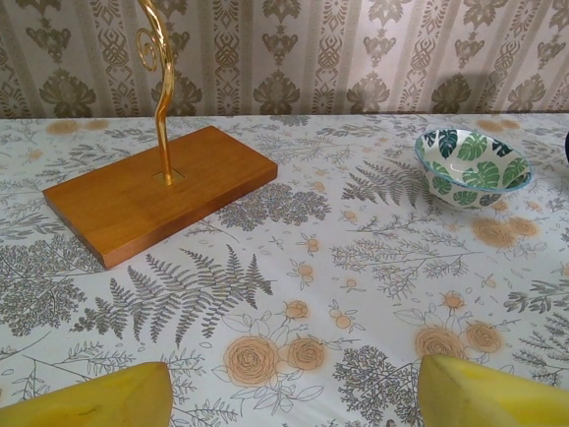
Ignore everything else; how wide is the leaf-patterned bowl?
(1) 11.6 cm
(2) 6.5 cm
1
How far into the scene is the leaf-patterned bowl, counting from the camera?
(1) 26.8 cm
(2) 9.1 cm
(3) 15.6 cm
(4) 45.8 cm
4
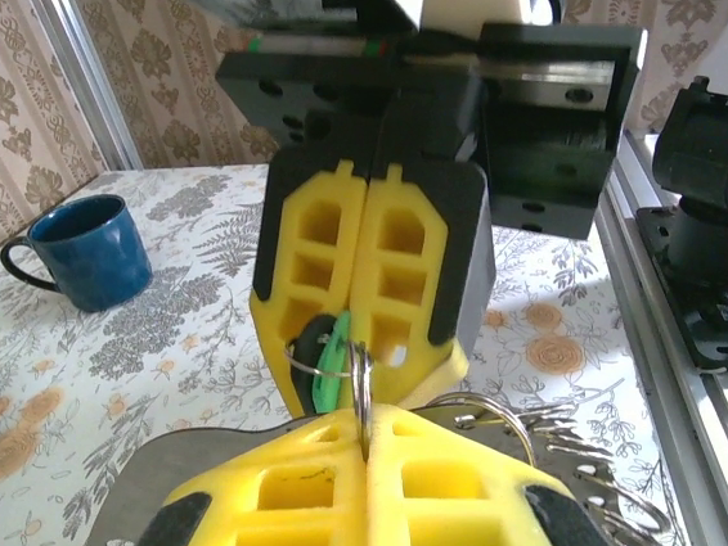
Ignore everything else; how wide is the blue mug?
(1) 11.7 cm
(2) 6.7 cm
1
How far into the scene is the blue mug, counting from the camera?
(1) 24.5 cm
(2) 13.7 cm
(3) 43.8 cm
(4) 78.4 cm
3
